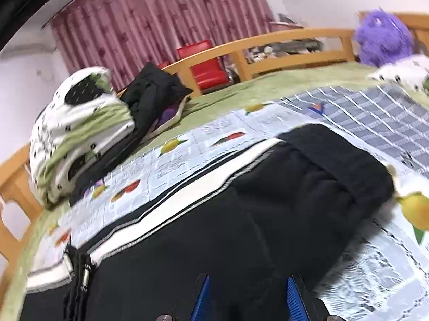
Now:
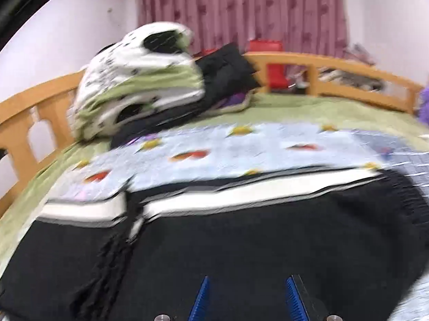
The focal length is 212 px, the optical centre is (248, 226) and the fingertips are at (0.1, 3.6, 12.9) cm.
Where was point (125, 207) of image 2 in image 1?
[70, 264]
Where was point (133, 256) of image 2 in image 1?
[88, 303]
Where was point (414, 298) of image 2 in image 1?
[361, 273]
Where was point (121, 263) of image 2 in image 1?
[80, 310]
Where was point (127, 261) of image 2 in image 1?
[84, 308]
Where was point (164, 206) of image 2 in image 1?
[103, 250]
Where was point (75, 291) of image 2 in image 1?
out of view
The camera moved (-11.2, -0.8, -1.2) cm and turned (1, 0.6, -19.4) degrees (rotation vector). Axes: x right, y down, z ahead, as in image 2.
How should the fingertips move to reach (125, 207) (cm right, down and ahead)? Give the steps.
In image 1: (70, 264)
Lens distortion: too large to triangulate
Depth by eye ≈ 25.2 cm
Right of the camera ≈ -16.7 cm
Down from the camera ≈ -2.6 cm
Offset = (right, down, depth) − fingertips = (-16.7, -2.6, 25.2) − (0.1, 3.6, 12.9) = (-16.8, -6.2, 12.3) cm
Between the fingers? no
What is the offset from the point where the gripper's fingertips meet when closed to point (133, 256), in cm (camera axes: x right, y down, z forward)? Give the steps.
In image 1: (88, 303)
Lens distortion: too large to triangulate
Depth by eye ≈ 19.8 cm
Right of the camera ≈ -12.1 cm
Down from the camera ≈ 3.2 cm
Offset = (right, down, depth) − fingertips = (-12.1, 3.2, 19.8) − (0.1, 3.6, 12.9) = (-12.2, -0.4, 6.9) cm
Between the fingers? no
